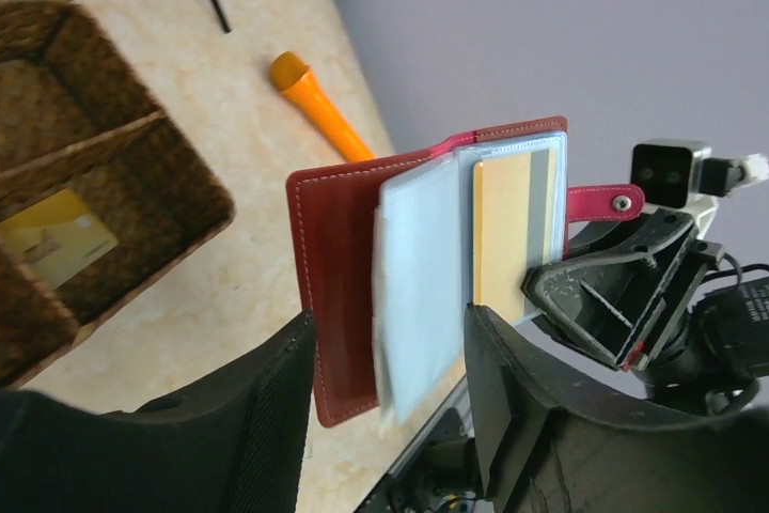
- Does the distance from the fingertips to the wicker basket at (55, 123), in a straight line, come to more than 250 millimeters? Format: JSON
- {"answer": true}
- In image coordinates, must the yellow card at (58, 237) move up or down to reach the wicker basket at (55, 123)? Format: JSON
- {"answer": "up"}
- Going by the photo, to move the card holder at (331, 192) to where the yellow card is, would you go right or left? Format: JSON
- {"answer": "left"}
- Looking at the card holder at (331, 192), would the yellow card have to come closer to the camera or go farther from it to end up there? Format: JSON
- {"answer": "closer"}
